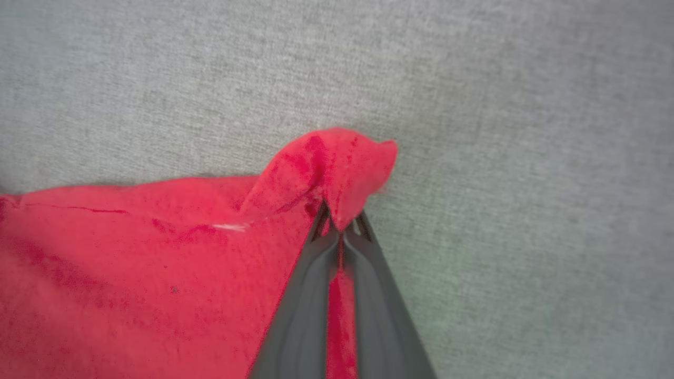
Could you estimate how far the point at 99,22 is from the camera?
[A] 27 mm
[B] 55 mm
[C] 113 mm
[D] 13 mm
C
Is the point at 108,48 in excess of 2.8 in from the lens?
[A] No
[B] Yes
B
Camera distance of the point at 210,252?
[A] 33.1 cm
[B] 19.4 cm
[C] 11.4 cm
C
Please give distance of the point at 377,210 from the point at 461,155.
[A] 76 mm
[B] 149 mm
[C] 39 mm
C
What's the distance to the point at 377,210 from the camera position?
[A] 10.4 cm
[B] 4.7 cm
A
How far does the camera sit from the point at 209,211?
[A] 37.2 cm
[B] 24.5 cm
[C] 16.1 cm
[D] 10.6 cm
D
